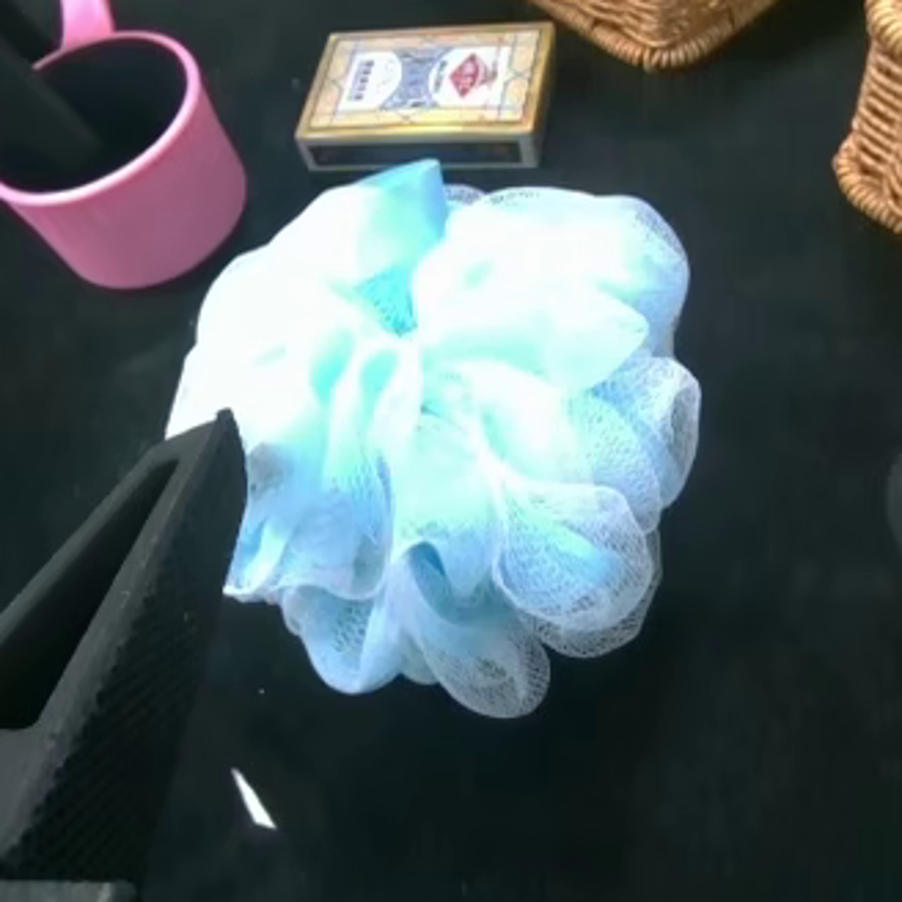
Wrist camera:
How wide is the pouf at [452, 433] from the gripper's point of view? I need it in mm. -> 124
